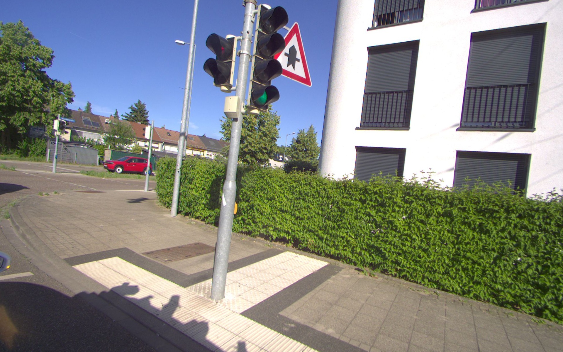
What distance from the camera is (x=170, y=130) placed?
207ft

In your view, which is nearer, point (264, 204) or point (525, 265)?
point (525, 265)

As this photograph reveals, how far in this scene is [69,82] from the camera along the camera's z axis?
28221mm

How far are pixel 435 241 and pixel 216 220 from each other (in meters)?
4.65

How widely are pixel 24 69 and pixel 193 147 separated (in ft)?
120

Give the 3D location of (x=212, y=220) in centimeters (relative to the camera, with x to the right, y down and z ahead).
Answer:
(-170, 85, 701)

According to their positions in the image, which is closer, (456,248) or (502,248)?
(502,248)

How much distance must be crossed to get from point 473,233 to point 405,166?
152 inches

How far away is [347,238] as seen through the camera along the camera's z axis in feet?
17.0

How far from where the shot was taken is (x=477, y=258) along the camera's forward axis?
4.00 metres

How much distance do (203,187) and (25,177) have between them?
12.5m

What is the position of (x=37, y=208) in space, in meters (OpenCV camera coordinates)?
(-5.67, 0.55, 6.68)

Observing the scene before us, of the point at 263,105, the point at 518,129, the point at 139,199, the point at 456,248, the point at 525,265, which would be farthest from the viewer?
the point at 139,199

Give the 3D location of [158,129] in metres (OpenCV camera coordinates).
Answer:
(-26.21, -11.08, 60.83)

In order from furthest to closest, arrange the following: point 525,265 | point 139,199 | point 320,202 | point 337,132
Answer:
1. point 139,199
2. point 337,132
3. point 320,202
4. point 525,265

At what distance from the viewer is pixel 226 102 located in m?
3.27

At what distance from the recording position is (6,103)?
75.7 feet

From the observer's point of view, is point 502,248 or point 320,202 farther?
point 320,202

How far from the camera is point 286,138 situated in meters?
49.4

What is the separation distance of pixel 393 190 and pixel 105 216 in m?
6.14

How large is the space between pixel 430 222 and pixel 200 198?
202 inches

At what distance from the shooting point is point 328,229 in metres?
5.31

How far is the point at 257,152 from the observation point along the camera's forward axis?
20.9 m
